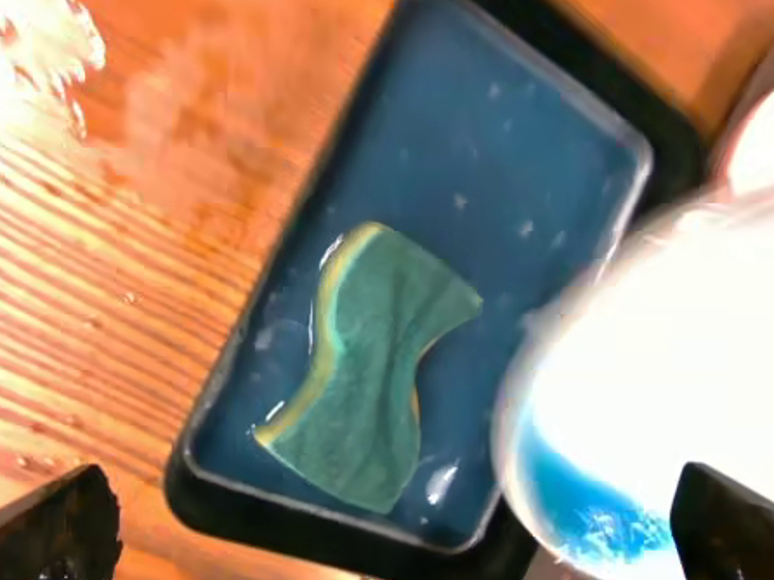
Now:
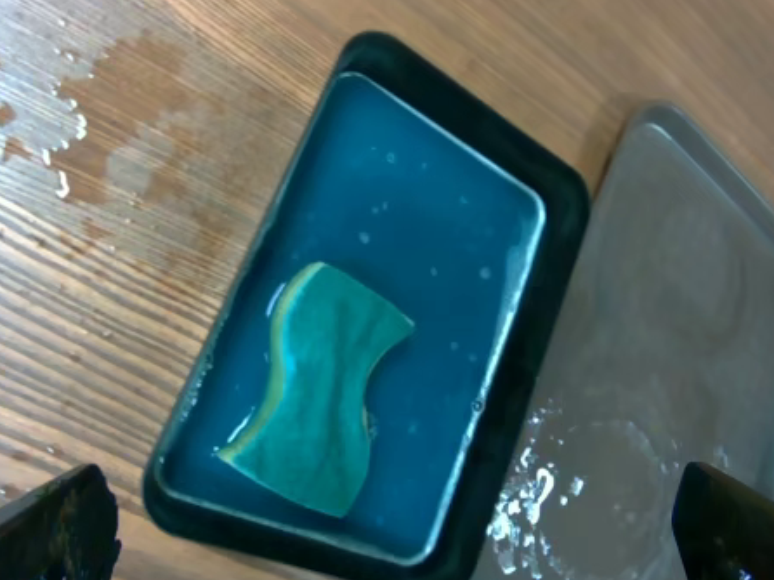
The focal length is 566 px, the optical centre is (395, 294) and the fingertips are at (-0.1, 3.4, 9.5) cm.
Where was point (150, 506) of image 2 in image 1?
[172, 495]
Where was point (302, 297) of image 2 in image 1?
[355, 269]
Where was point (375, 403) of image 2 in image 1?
[429, 388]
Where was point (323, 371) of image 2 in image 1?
[374, 355]
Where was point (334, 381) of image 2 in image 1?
[385, 366]
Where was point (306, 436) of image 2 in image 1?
[351, 426]
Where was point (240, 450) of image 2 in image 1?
[278, 435]
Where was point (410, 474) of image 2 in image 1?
[462, 463]
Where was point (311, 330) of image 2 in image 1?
[363, 307]
